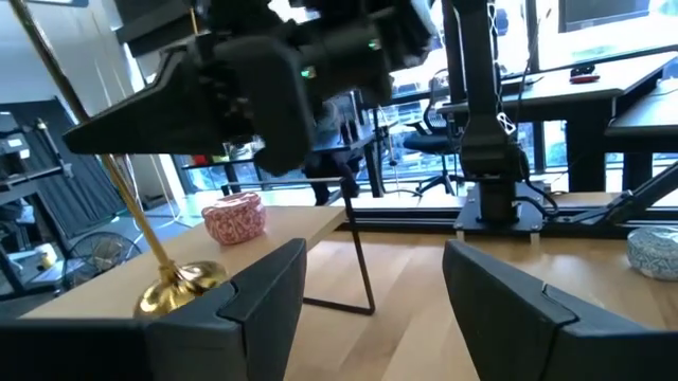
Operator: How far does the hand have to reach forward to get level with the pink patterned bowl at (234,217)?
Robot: 0.220 m
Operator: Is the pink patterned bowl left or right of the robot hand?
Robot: Left
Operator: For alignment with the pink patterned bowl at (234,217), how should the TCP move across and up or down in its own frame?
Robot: Left 0.120 m / down 0.085 m
